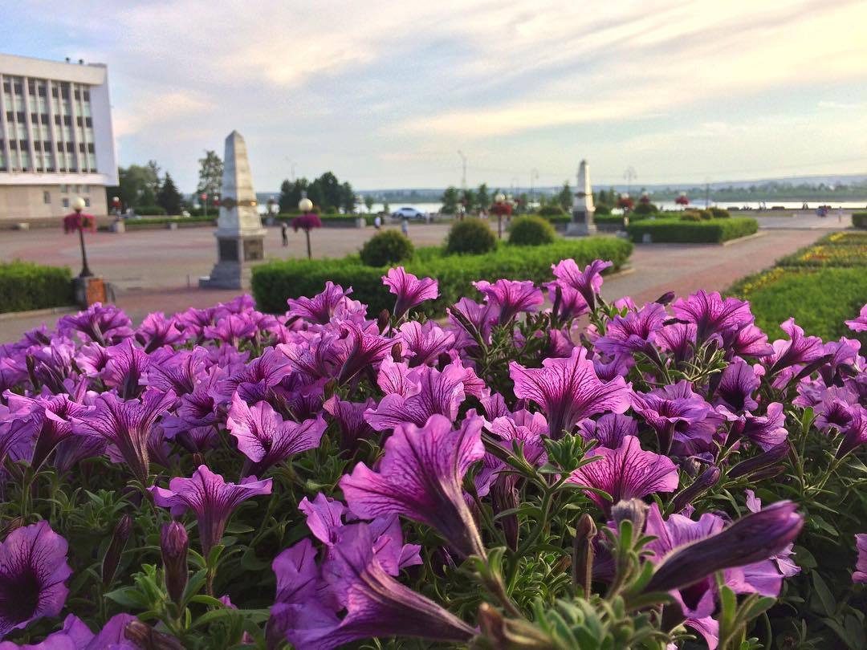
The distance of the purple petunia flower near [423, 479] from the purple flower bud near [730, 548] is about 0.134 metres.
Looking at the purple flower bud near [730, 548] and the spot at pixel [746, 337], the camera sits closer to the purple flower bud near [730, 548].
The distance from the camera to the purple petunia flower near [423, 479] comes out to 0.426 metres.
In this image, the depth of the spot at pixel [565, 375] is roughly 0.446 metres.
